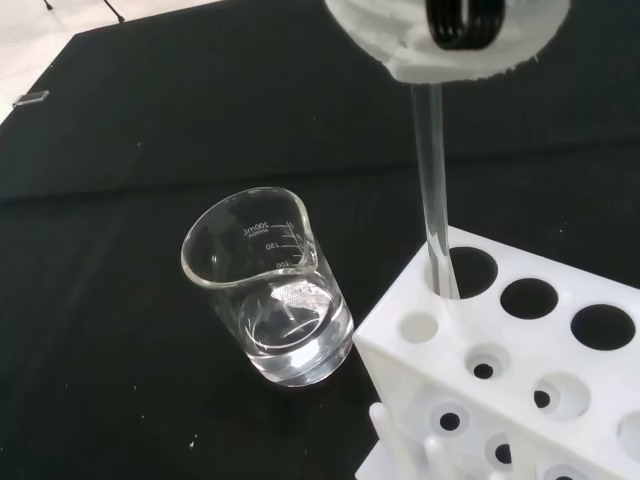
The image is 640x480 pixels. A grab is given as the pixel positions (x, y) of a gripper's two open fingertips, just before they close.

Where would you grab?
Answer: [[188, 315], [337, 230]]

